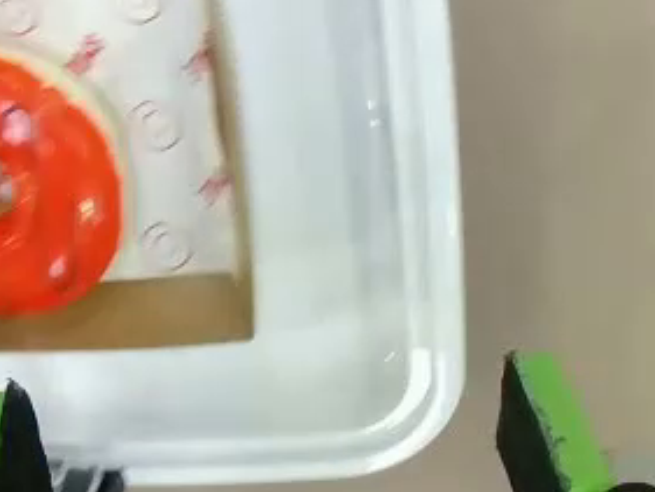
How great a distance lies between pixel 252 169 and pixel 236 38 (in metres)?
0.044

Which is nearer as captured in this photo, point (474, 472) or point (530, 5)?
point (530, 5)

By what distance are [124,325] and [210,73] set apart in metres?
0.091

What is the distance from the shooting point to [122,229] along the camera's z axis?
26.6 cm

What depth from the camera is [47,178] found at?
0.246m

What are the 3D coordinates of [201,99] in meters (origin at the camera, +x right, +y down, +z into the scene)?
(-0.040, -0.047, 0.264)

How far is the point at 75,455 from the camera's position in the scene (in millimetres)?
311

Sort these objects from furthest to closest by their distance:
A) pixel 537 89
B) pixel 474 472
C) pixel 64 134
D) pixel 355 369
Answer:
pixel 474 472, pixel 355 369, pixel 537 89, pixel 64 134

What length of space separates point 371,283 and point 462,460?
102 millimetres

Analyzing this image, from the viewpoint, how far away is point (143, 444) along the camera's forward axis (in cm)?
31.6

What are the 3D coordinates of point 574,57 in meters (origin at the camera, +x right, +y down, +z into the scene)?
(0.083, -0.060, 0.268)

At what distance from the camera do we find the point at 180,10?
0.824 ft

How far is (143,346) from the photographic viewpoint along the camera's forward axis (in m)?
0.280

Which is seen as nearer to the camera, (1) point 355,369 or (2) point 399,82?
(2) point 399,82

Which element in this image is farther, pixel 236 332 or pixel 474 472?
pixel 474 472

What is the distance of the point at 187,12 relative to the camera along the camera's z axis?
0.251 metres

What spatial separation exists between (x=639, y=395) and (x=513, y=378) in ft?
0.721

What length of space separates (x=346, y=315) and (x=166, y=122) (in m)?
0.093

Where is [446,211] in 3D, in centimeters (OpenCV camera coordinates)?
(3.8, -1.1, 26.9)

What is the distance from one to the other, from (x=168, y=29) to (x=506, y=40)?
10.9cm

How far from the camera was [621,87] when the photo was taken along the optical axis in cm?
27.4

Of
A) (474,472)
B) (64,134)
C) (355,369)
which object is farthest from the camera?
(474,472)

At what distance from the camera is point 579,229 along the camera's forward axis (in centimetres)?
29.7
